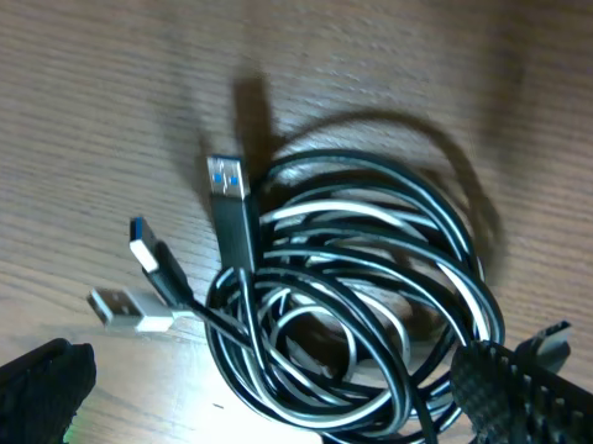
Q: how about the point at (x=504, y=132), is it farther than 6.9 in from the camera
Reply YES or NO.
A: NO.
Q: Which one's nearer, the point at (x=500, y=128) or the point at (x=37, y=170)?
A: point at (x=500, y=128)
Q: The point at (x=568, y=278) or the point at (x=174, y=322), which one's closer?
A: point at (x=568, y=278)
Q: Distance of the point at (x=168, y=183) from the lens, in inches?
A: 6.1
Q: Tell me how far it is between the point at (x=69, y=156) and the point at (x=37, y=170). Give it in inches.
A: 0.7
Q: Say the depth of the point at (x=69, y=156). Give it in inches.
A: 6.0
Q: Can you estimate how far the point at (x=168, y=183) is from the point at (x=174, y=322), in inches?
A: 2.9
